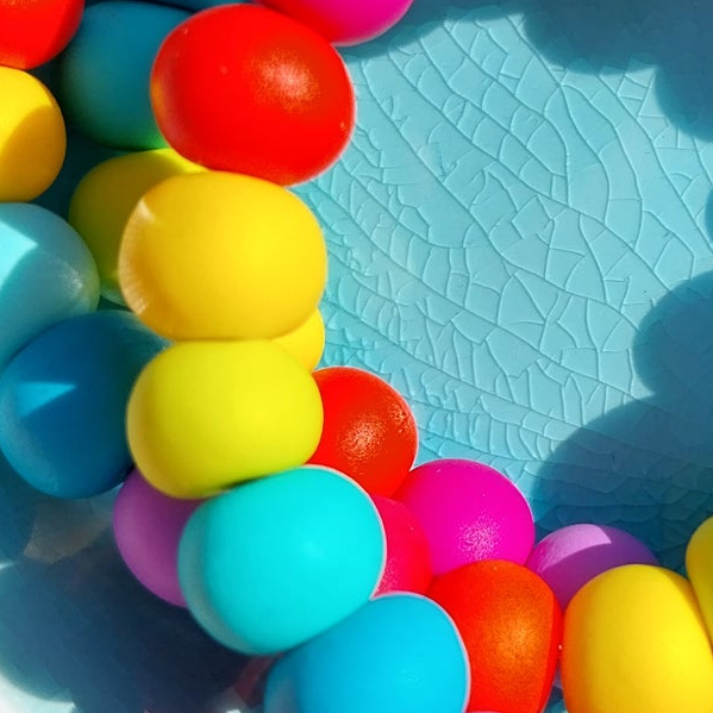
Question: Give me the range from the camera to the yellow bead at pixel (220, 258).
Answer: 15.0 cm.

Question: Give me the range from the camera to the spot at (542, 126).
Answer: 17.6 cm.

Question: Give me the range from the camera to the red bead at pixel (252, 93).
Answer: 15.2 cm.

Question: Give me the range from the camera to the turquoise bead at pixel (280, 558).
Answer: 14.9 cm.

